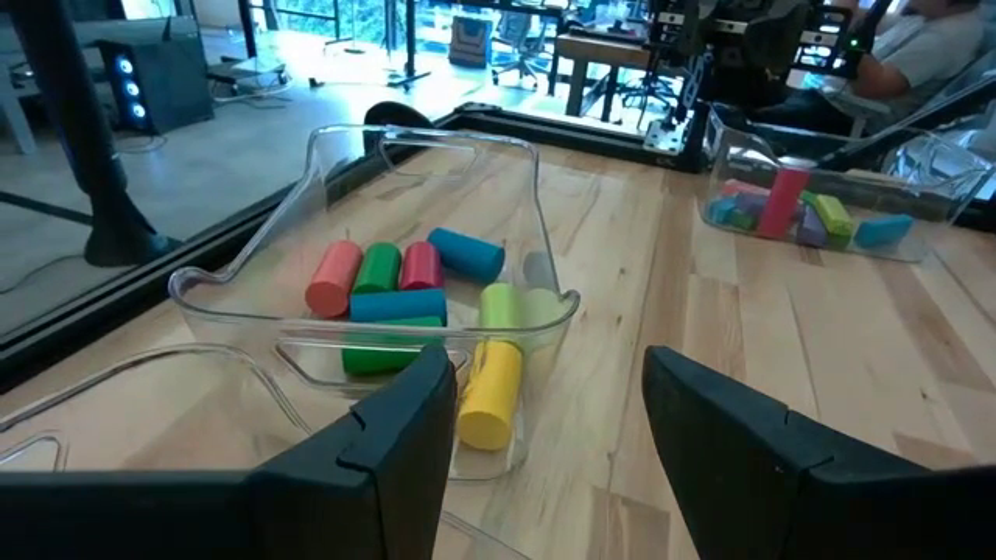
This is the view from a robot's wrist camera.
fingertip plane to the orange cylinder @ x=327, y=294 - 8.9 inches
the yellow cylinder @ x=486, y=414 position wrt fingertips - 0.8 inches to the left, then 3.9 inches down, then 5.1 inches forward
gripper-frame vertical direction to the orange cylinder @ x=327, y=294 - down
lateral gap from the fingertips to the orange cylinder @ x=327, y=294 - 5.2 inches to the left
